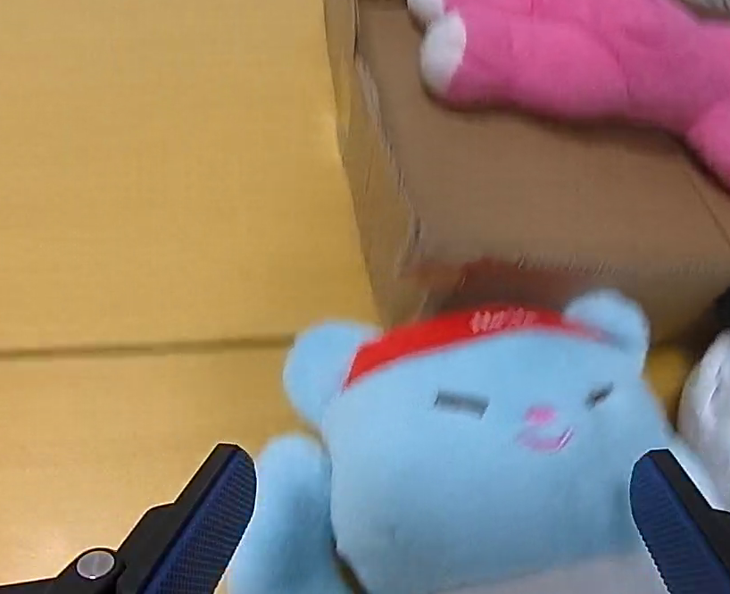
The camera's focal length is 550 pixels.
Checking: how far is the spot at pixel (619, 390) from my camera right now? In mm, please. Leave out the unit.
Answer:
158
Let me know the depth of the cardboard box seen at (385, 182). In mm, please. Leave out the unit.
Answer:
202
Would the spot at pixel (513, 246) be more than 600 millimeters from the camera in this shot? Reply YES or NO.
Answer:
NO
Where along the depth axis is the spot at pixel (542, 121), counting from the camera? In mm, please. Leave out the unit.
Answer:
362
